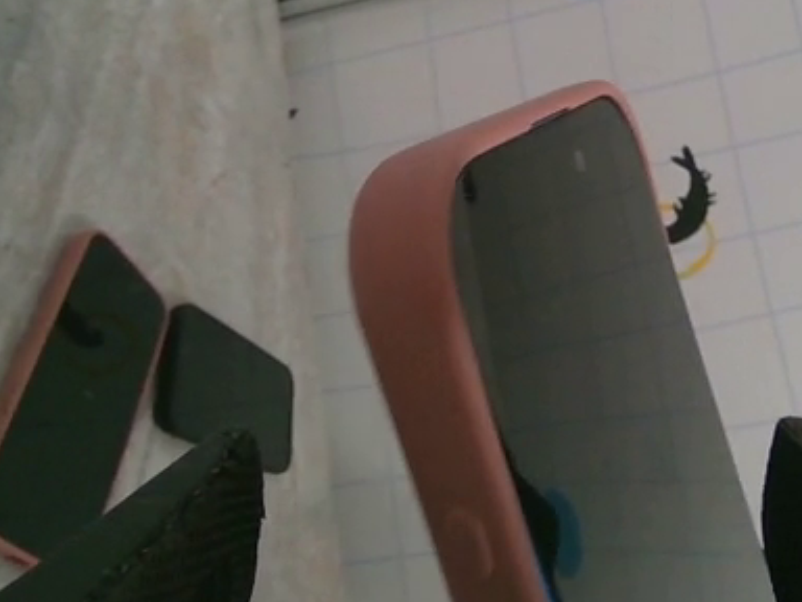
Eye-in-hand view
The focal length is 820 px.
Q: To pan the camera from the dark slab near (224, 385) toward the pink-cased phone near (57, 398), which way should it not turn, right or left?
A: right
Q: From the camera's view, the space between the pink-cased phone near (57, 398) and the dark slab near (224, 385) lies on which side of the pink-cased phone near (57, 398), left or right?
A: right
